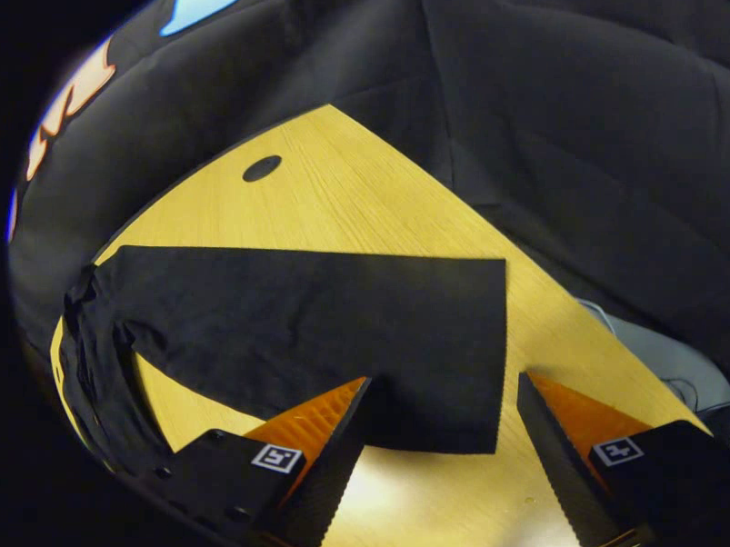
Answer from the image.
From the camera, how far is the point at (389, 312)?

about 0.179 m

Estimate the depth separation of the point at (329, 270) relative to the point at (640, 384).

about 0.110 m

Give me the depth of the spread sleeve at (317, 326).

about 0.188 m

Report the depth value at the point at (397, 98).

about 0.641 m

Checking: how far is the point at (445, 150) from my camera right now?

about 0.844 m

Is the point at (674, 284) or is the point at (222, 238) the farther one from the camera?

the point at (674, 284)

